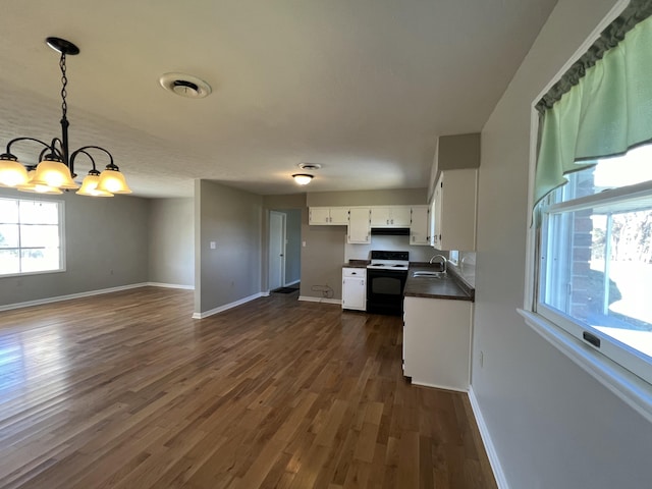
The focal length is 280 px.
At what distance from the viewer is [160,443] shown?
190cm

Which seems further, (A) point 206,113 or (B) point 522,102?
(A) point 206,113

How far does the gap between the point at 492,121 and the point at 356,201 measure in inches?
144

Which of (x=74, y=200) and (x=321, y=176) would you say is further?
(x=74, y=200)

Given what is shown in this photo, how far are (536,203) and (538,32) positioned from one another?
2.63ft

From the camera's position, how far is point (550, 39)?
1189 mm

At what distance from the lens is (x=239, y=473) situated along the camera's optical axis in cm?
167

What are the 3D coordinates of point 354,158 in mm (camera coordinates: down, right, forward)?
(-1025, 334, 3357)

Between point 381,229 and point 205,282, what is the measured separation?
3415 mm

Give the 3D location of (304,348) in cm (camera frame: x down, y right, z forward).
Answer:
(132, -28, 357)

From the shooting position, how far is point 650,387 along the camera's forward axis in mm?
641

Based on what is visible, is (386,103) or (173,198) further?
(173,198)

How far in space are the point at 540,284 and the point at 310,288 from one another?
207 inches

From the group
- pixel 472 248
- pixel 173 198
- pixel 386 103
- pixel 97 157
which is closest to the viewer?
pixel 386 103

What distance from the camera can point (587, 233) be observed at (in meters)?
0.97

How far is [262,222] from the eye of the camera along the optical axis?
22.0 ft

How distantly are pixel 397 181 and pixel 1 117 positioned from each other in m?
4.58

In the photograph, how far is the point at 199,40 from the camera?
136cm

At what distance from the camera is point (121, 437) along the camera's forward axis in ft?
6.38

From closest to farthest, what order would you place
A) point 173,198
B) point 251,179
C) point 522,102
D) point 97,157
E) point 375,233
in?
point 522,102
point 97,157
point 251,179
point 375,233
point 173,198

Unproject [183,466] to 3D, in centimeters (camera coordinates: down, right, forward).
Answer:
(135, -87, 172)

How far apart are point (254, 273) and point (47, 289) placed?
13.4ft

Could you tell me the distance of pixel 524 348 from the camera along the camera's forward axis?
4.47 feet
